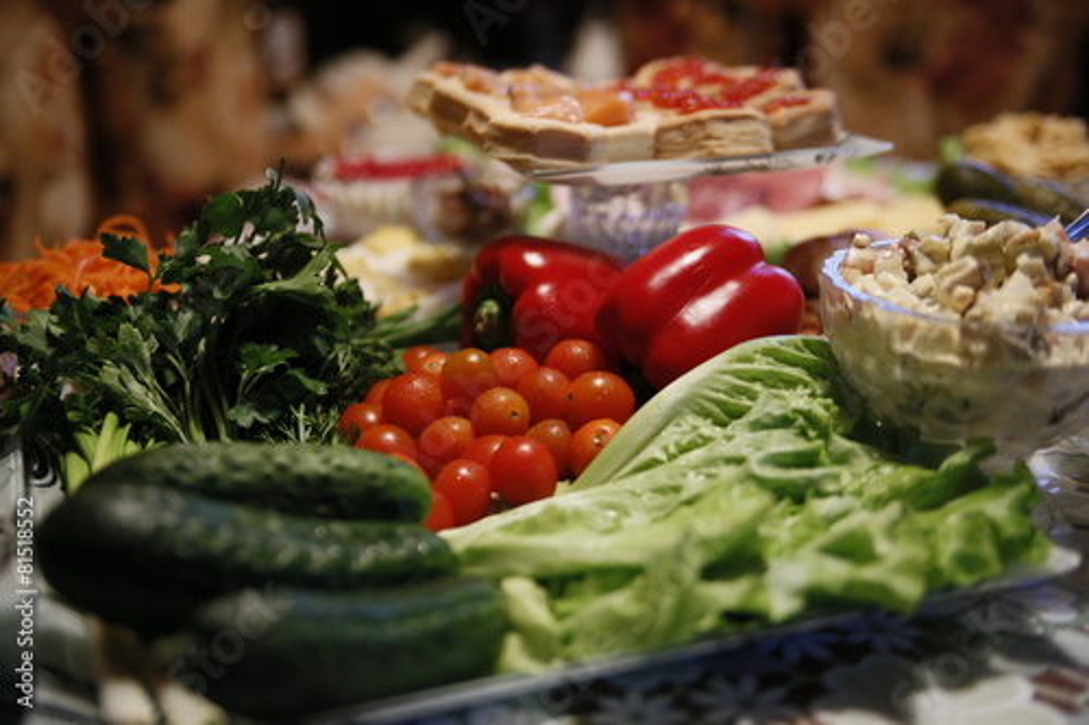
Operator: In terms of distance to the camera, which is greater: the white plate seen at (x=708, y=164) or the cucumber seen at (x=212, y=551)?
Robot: the white plate
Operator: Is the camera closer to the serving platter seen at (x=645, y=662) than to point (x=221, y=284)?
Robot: yes
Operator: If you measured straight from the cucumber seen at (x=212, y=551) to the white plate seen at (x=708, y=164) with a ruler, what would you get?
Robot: 0.329m
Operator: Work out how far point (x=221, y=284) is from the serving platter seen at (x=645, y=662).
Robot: 0.244m
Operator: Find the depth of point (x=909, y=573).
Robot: 0.471m
